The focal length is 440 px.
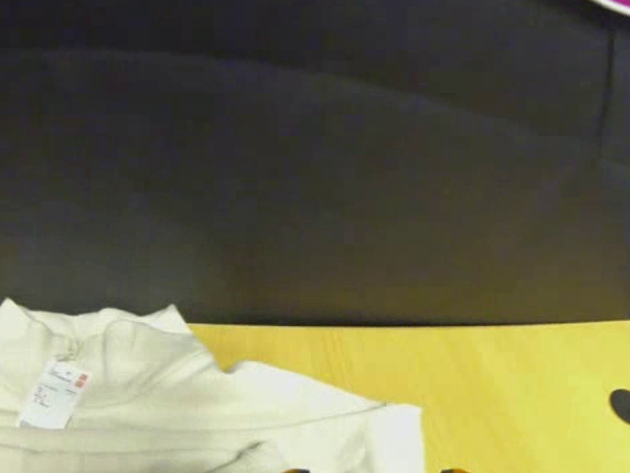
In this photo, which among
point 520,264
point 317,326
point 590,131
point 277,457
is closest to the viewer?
point 590,131

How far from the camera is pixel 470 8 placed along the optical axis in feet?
0.499

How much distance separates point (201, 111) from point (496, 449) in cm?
32.1

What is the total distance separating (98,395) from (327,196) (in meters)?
0.228

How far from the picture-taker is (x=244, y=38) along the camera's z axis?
0.161 m

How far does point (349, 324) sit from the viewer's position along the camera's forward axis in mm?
376

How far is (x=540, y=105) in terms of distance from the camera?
0.624 ft

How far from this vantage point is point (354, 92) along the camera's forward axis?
0.607 ft

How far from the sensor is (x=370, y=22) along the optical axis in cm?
15.9

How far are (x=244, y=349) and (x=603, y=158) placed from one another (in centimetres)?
30.9

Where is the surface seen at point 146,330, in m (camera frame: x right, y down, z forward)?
(-0.139, 0.082, 0.324)

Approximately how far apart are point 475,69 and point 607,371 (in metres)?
0.383

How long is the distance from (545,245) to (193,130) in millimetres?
250

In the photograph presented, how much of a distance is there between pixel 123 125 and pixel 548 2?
0.203m

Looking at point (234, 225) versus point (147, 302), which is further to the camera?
point (147, 302)

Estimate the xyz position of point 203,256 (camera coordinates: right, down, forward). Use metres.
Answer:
(-0.072, 0.013, 0.273)

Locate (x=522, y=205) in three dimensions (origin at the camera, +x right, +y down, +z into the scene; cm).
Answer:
(12.9, -2.5, 24.7)

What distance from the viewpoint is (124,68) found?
6.42 inches

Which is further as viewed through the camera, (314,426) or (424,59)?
(314,426)

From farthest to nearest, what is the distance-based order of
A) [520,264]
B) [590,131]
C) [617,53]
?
[520,264]
[590,131]
[617,53]

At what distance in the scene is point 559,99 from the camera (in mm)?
186

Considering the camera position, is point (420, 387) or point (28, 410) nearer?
point (28, 410)

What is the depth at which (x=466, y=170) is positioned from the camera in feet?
0.733
